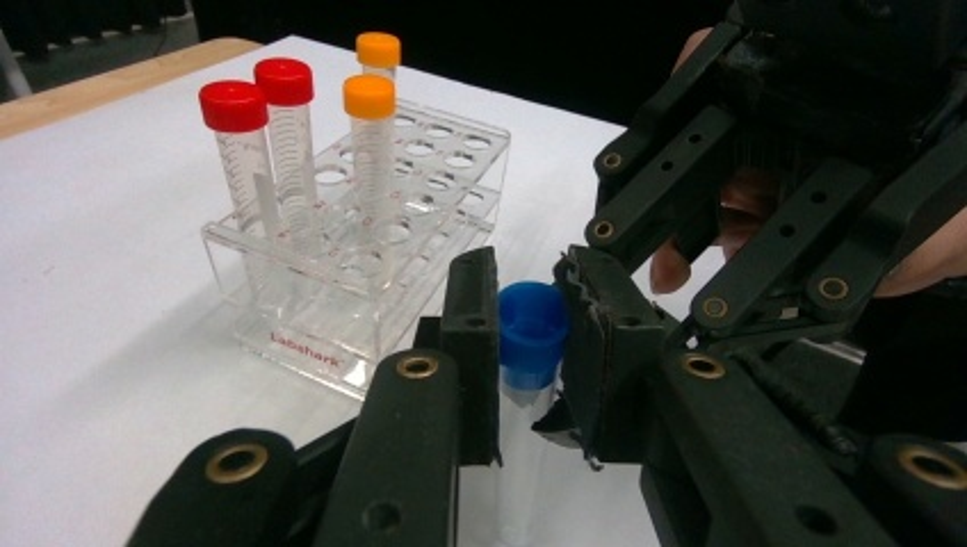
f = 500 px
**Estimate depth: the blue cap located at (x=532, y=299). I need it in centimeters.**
9.7 centimeters

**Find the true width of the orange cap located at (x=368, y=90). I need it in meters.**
0.019 meters

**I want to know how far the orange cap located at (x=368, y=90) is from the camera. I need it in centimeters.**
19.7 centimeters

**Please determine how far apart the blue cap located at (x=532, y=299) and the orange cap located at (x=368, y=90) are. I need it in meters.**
0.139 meters

